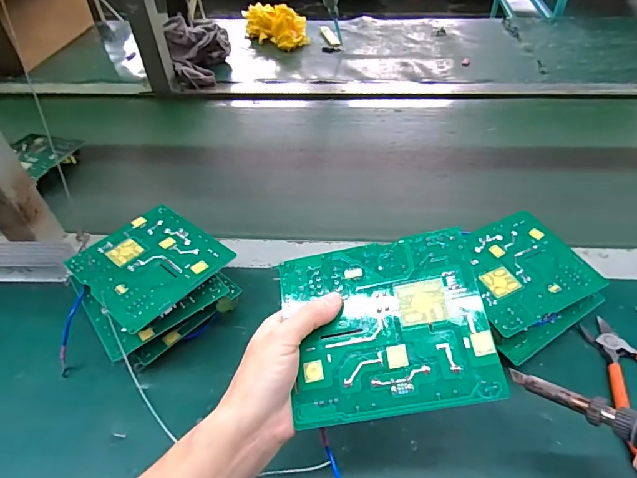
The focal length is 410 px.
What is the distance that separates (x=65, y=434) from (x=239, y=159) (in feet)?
1.430

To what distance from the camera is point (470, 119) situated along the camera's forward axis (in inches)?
28.19

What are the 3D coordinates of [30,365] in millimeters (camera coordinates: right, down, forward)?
(-279, 123, 405)

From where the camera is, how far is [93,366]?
40.0cm

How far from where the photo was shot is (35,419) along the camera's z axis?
1.208ft

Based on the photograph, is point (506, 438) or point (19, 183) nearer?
point (506, 438)

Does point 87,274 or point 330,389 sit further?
point 87,274

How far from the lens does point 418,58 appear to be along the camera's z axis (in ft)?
2.992

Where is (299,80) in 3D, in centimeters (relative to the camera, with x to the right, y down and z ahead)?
(-3.8, -32.3, 85.7)

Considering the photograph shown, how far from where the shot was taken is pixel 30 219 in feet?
1.571

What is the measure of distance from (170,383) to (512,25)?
108.9 cm

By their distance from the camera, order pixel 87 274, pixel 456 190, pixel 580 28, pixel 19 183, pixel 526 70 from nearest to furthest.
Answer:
pixel 87 274
pixel 19 183
pixel 456 190
pixel 526 70
pixel 580 28

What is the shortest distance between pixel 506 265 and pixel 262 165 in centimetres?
39.2

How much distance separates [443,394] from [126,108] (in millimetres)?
819

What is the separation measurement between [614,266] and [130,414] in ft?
1.723

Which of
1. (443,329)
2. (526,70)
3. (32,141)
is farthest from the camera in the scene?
(526,70)

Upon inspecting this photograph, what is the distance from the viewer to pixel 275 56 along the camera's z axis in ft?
3.200

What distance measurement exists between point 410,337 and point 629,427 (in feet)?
0.484

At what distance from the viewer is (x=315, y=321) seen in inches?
10.41

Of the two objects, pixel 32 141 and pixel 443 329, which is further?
pixel 32 141

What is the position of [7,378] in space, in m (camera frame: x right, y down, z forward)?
(-0.294, 0.132, 0.396)

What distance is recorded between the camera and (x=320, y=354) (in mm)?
271

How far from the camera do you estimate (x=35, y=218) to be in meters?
0.485
